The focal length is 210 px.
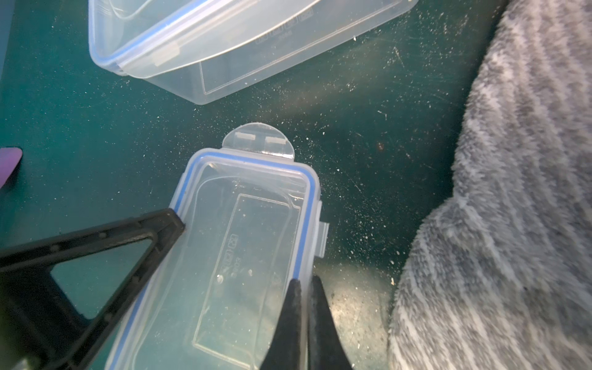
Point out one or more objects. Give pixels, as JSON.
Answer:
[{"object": "lid", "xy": [250, 240]}]

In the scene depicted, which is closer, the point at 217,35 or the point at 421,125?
the point at 217,35

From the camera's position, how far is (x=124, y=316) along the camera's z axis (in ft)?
0.36

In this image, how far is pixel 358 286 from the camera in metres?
0.15

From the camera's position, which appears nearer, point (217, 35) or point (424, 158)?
point (217, 35)

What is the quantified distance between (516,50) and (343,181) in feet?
0.41

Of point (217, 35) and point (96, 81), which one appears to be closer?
point (217, 35)

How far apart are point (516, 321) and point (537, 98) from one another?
10.8 centimetres

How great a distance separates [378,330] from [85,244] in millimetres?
181

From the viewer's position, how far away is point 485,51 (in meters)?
0.14

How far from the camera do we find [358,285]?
15.0cm

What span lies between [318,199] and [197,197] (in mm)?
82

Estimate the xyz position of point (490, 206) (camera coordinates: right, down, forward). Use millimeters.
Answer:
(101, 16, 108)

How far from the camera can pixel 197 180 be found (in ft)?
0.43

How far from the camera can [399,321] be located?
0.13m

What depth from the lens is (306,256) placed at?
93mm

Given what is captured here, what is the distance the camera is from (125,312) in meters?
0.10

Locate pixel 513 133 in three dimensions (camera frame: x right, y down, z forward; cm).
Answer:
(11.9, -2.1, 11.3)
